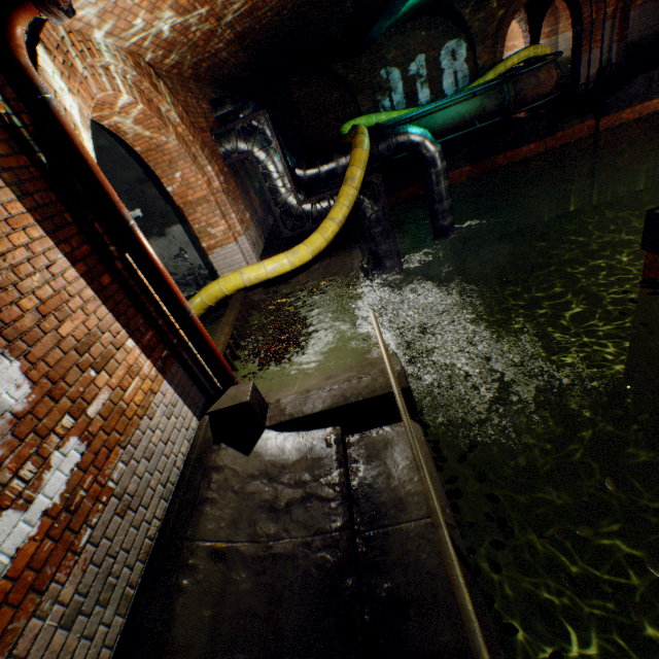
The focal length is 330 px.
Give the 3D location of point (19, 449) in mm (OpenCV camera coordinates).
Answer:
(-1804, 697, 1915)

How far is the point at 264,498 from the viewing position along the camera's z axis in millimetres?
3166

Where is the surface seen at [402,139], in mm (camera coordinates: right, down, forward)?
(1852, -4847, 8406)

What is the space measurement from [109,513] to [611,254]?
17394 mm

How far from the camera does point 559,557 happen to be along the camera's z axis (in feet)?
20.3

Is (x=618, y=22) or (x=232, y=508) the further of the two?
(x=618, y=22)

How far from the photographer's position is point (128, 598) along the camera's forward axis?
2.27 meters

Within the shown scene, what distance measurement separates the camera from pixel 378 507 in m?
2.97

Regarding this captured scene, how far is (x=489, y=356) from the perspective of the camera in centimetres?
1113

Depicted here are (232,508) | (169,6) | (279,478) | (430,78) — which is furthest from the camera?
(430,78)

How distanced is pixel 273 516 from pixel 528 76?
1454 cm

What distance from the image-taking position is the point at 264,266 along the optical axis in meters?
6.81

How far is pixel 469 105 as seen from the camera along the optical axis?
11078 millimetres

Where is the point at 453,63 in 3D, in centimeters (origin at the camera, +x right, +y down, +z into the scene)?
(519, -1113, 1377)

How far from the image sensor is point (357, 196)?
8.19 meters

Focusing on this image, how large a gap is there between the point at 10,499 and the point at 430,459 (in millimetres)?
3060

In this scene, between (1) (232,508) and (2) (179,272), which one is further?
(2) (179,272)

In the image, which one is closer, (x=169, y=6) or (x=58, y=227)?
(x=58, y=227)

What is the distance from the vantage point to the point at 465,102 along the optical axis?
11070 millimetres

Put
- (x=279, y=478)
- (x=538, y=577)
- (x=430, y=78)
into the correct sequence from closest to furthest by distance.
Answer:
(x=279, y=478) → (x=538, y=577) → (x=430, y=78)

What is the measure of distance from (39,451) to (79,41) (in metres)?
4.12

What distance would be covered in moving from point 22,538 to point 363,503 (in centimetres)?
240

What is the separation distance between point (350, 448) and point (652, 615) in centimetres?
616
